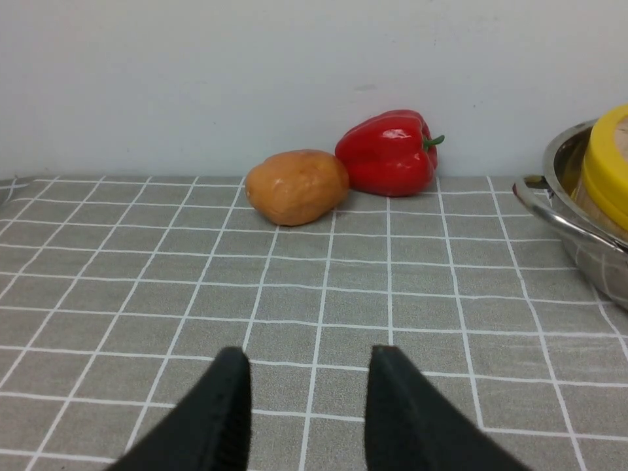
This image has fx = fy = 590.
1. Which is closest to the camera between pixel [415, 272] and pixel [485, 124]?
pixel [415, 272]
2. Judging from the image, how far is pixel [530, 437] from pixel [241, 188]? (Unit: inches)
13.5
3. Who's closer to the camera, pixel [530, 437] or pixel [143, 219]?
pixel [530, 437]
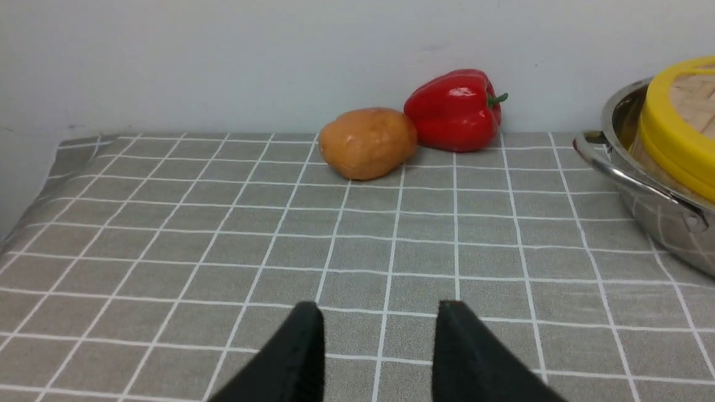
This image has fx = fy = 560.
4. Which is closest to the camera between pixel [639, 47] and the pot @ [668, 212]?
pot @ [668, 212]
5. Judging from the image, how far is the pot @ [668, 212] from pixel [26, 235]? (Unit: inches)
18.6
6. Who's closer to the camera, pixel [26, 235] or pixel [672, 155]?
pixel [672, 155]
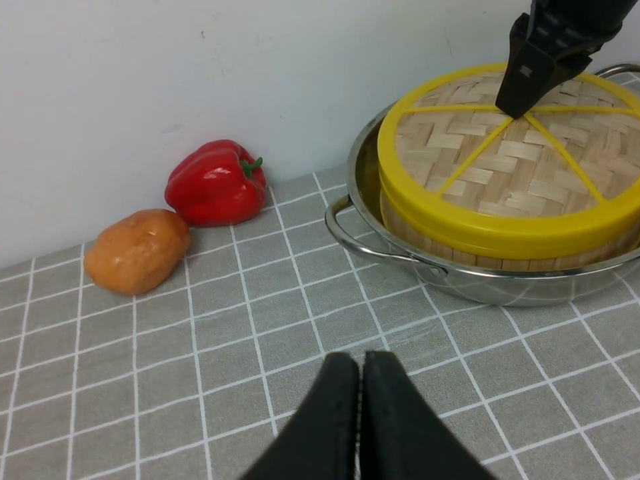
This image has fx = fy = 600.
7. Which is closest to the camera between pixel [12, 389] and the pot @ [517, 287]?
pot @ [517, 287]
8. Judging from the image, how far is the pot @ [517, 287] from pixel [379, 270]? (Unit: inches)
5.0
